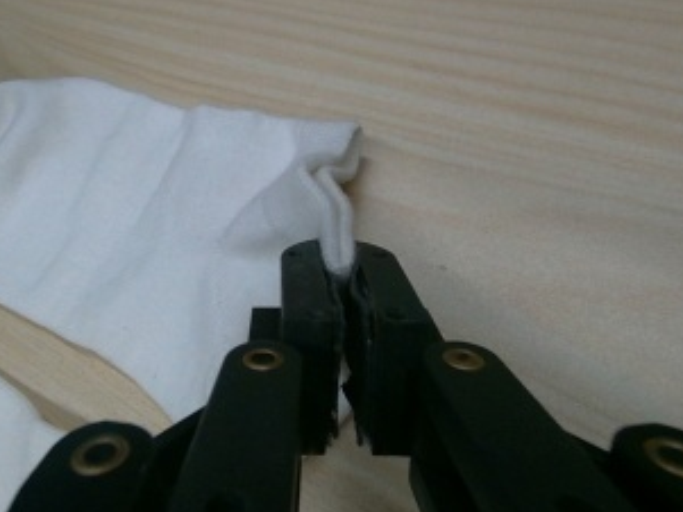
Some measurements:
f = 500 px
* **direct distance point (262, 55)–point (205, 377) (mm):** 112
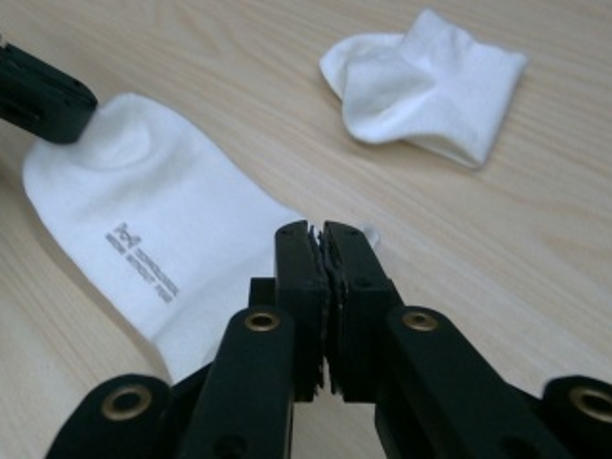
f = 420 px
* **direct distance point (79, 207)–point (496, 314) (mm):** 177
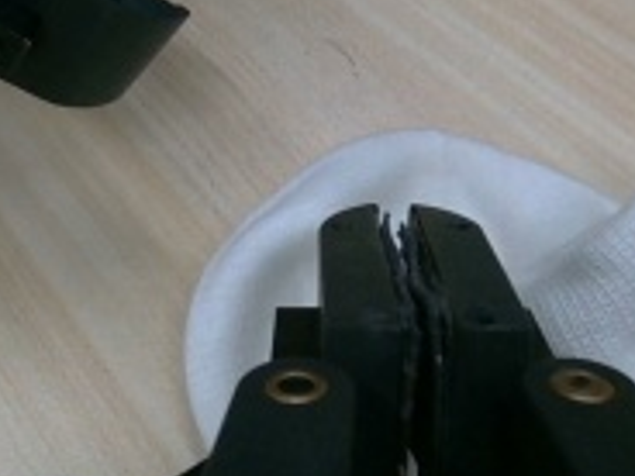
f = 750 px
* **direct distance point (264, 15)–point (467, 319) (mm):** 105
